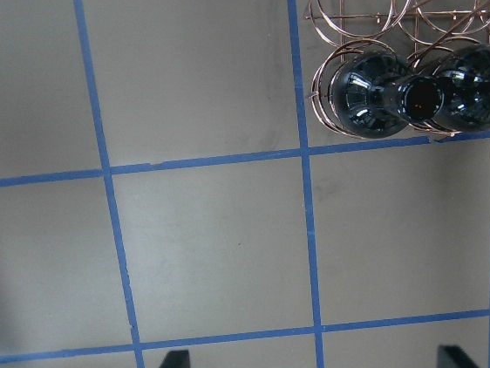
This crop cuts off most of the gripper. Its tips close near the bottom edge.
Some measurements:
Relative to the TCP, is the bottle near (377, 96) off to the right?
Answer: yep
In the gripper's own coordinates, how far up or down is the bottle near (377, 96) from its approach axis? In cm, please.
Answer: up 12.4
Determine the axial distance between the fingertips and the bottle near (377, 96). In cm, please. Digits only.
Answer: 15.8
